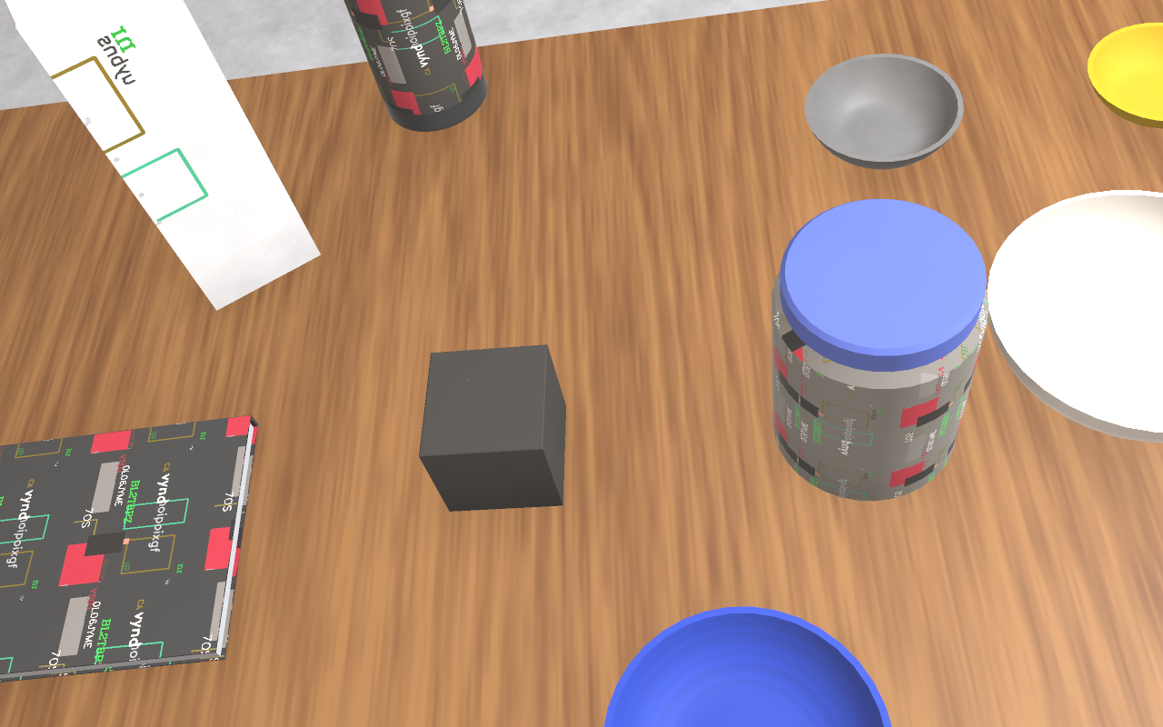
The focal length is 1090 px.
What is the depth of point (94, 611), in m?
0.528
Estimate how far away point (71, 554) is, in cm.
54.8
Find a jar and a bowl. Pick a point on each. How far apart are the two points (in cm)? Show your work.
Jar: at (875, 346), depth ≈ 41.4 cm
Bowl: at (883, 110), depth ≈ 64.4 cm
Gap in the image plane ≈ 15.8 cm
Depth gap = 64.4 − 41.4 = 23.0 cm
Distance = √(gap in the image plane² + depth gap²) = √(15.8² + 23.0²) = 27.9 cm
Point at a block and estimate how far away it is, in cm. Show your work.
Position in the image: (494, 428)
Edges: (488, 349), (496, 508)
Size in the image = √((496 − 488)² + (508 − 349)²) = 159 px
Actual size ≈ 7.8 cm
Distance = focal length × actual size / size in the image = 1090 × 7.8 / 159 = 53.5 cm
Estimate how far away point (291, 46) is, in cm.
189.9
